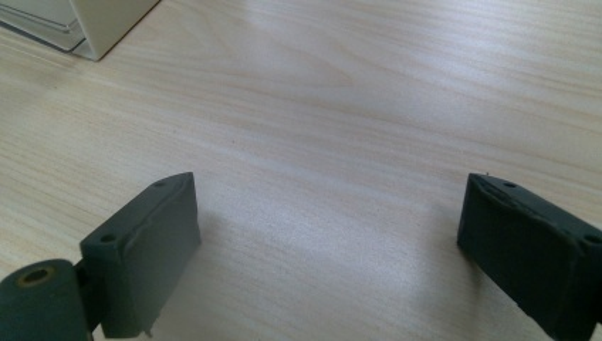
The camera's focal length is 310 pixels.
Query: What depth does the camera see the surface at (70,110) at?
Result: roughly 168 millimeters
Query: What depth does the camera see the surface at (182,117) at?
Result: roughly 163 millimeters
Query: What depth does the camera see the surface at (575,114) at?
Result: roughly 158 millimeters
